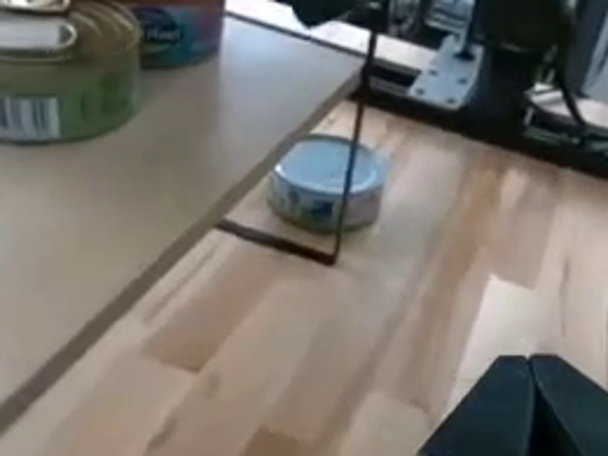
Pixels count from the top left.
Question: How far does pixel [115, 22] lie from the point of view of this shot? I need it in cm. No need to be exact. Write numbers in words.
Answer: thirty-four centimetres

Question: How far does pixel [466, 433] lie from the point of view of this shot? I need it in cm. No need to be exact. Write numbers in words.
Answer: eight centimetres

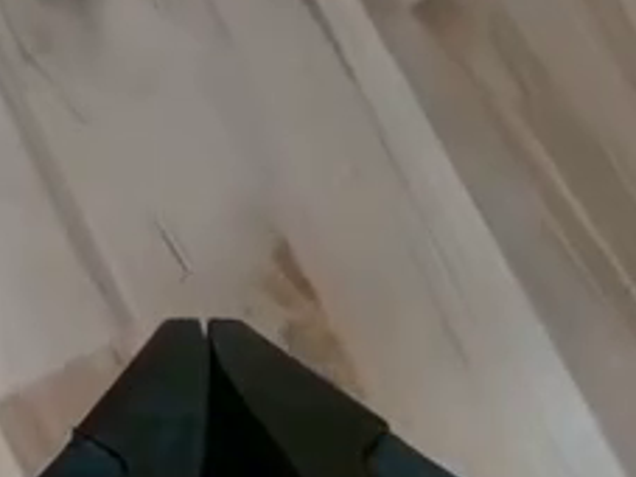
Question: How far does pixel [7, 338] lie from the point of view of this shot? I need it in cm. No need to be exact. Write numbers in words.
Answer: twenty-three centimetres

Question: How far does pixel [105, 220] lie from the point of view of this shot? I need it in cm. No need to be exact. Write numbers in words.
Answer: twenty-three centimetres

